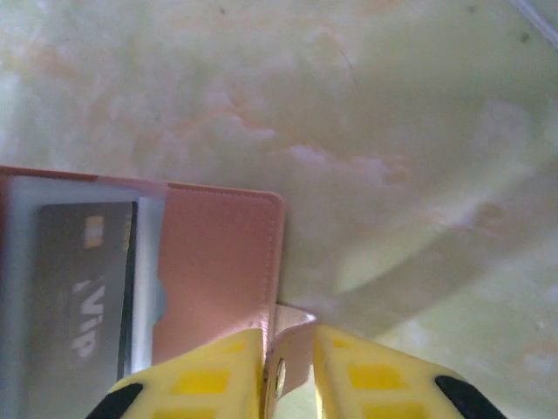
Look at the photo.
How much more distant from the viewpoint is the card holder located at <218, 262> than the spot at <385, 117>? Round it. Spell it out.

One inch.

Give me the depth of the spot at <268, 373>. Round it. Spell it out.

Four inches.

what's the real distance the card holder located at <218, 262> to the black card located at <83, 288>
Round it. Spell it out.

Two inches.

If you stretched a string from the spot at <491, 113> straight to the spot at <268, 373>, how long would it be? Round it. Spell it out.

Four inches.

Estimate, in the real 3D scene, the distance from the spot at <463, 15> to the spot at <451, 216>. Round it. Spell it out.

Two inches.

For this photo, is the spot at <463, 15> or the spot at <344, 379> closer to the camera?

The spot at <344, 379>.

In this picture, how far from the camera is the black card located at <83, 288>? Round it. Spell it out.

Five inches.

